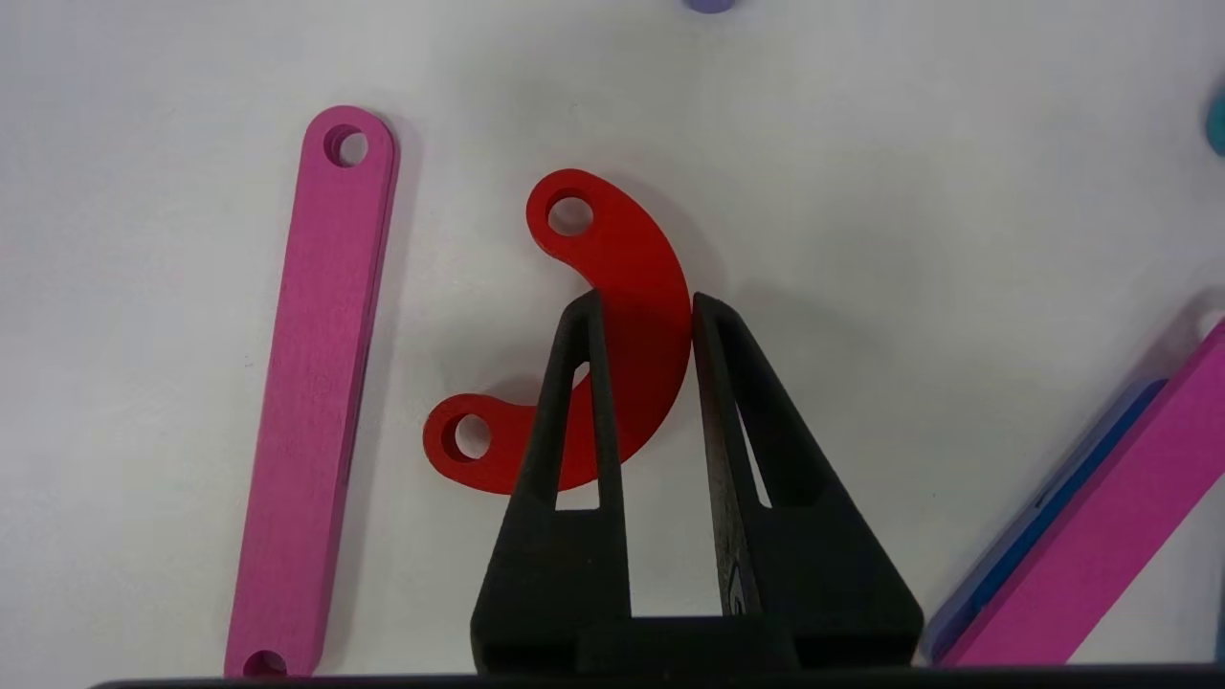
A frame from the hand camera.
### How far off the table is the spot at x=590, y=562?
About 0.065 m

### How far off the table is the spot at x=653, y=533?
About 0.000 m

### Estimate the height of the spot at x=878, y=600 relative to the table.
About 0.072 m

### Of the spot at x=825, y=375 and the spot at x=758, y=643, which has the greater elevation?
The spot at x=758, y=643

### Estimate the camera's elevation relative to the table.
About 0.137 m

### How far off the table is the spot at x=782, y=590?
About 0.070 m

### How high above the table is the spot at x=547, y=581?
About 0.067 m

